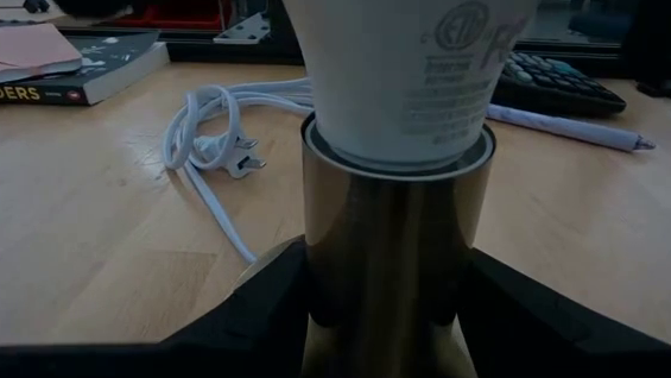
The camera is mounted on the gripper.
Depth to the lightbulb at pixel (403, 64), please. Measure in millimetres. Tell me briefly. About 56mm from the camera.
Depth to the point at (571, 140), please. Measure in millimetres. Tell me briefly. About 253mm from the camera.
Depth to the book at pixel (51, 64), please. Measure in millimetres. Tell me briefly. About 307mm from the camera.
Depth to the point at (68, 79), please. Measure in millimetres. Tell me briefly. About 302mm from the camera.
